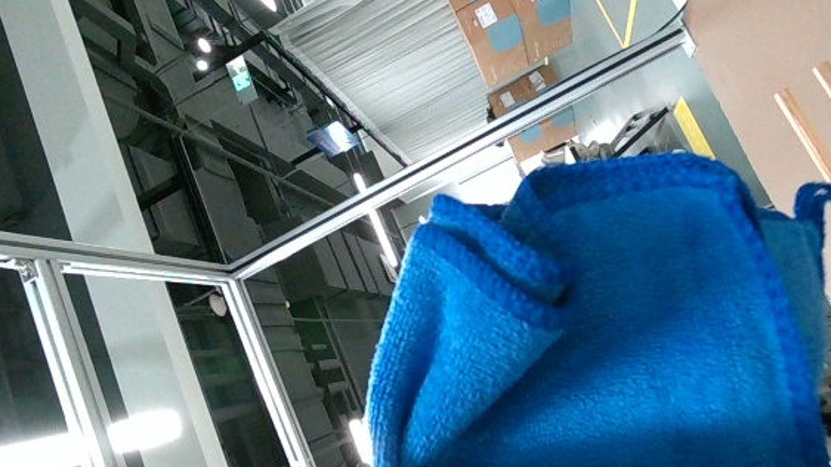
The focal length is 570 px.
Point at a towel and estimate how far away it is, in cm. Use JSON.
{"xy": [635, 417], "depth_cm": 15.0}
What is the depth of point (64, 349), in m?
0.85
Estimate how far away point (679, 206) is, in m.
0.16
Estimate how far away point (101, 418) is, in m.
0.85
